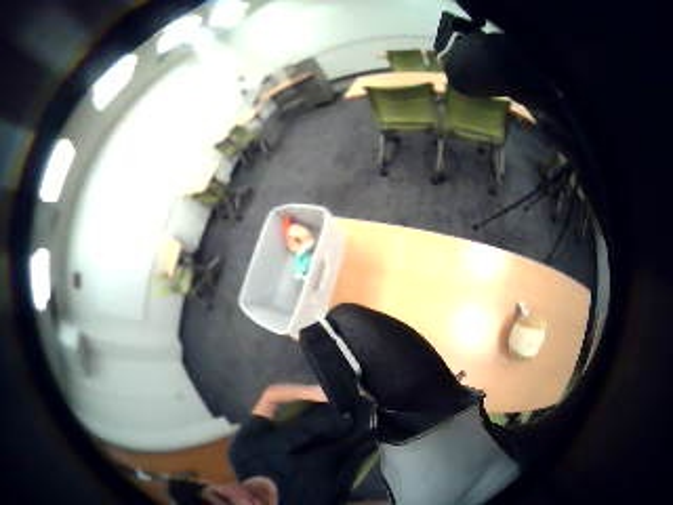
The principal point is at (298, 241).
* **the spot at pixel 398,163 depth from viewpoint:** 132.8 centimetres.
